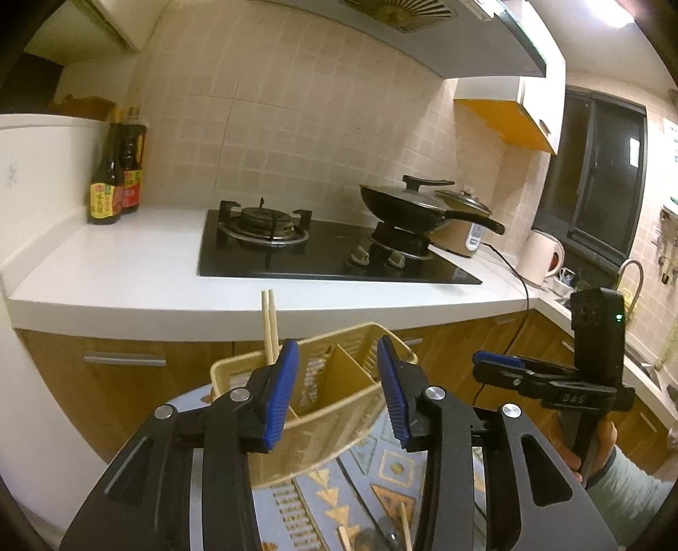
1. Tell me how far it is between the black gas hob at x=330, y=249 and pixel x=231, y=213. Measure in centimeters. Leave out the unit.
24.7
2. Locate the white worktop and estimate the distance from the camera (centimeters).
x=126, y=272, 29.5 centimeters
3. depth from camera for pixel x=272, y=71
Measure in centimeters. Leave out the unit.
60.8
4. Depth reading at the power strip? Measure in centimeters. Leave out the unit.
Can't see any power strip
